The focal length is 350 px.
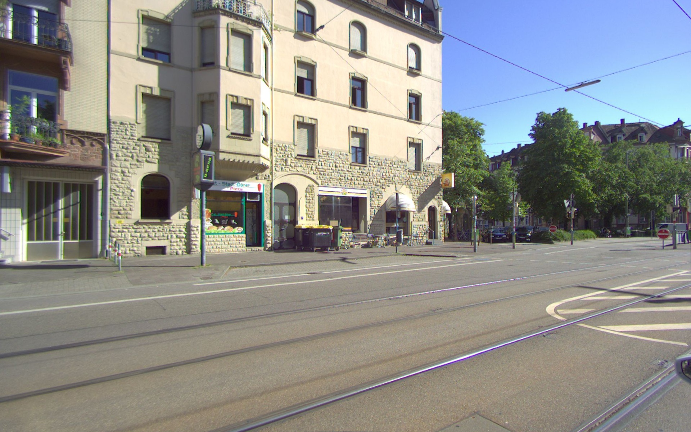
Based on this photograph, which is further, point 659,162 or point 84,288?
point 659,162

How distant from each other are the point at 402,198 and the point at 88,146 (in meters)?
17.0

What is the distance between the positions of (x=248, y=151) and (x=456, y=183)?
67.0 feet

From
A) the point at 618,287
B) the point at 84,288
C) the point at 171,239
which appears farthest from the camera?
the point at 171,239

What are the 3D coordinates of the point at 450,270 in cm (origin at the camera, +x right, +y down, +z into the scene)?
(337, 165, 1169)

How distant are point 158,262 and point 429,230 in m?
18.8

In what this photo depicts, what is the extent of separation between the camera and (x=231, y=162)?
17.3m

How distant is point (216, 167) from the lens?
17.2 meters

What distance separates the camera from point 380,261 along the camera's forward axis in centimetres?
1564

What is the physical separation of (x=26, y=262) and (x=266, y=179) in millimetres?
10186

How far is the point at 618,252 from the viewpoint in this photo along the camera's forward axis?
18.0 m

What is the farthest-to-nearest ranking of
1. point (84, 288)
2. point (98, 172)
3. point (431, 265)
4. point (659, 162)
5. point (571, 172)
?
point (659, 162) → point (571, 172) → point (98, 172) → point (431, 265) → point (84, 288)

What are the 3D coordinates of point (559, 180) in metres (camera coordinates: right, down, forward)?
(21.52, -3.72, 36.06)

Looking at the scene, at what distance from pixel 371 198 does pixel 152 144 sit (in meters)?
12.8

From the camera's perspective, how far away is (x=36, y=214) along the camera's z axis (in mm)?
13977

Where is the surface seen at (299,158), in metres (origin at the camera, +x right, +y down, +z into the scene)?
(-2.78, -3.31, 20.29)

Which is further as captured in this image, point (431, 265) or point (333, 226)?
point (333, 226)

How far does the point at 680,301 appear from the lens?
6.51 metres

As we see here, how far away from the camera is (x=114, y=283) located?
9897 millimetres

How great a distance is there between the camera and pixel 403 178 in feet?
81.6

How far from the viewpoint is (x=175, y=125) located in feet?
54.4

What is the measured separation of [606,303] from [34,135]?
61.0ft

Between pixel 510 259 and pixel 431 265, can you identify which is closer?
pixel 431 265
